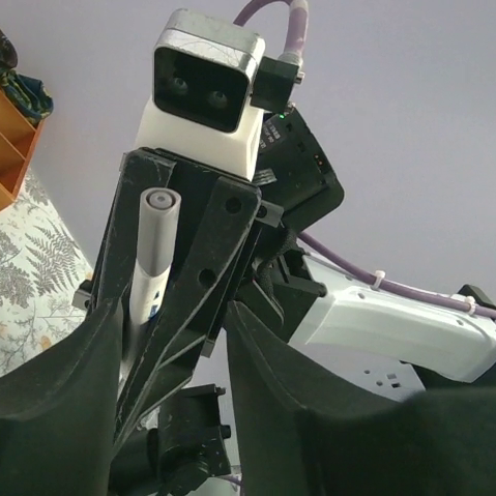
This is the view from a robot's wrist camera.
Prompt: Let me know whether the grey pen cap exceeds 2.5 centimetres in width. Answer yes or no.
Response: no

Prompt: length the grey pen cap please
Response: 2.9 centimetres

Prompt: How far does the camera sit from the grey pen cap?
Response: 13.4 centimetres

